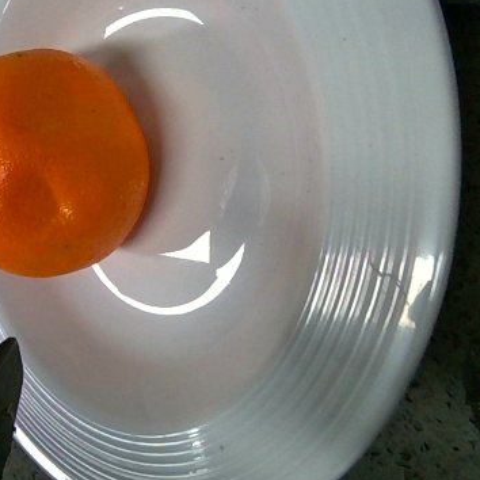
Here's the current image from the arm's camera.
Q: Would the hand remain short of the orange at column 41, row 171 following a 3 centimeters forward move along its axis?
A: Yes.
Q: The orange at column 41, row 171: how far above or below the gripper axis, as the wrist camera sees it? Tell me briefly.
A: 0.8 centimeters up in the wrist view.
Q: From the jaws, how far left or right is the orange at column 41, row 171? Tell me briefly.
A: Maybe 5.0 centimeters to the left.
